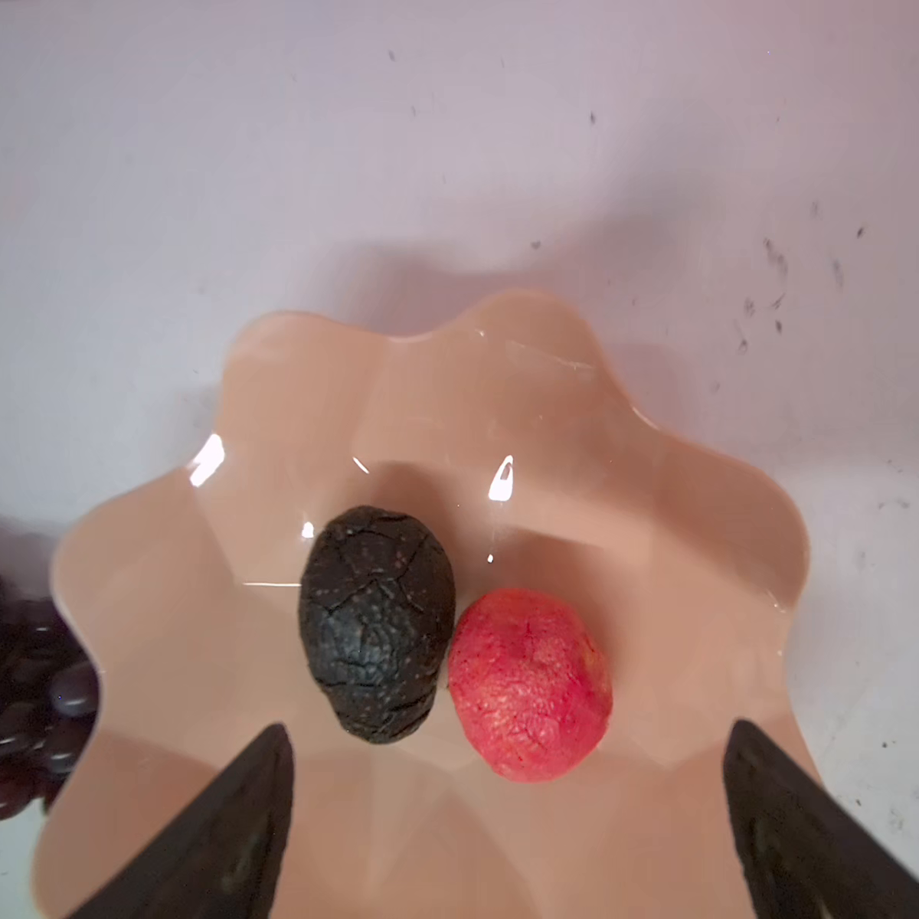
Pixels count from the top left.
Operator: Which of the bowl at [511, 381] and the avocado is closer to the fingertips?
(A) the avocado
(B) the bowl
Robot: (A) the avocado
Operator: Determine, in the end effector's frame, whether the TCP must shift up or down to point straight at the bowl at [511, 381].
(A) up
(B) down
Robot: (A) up
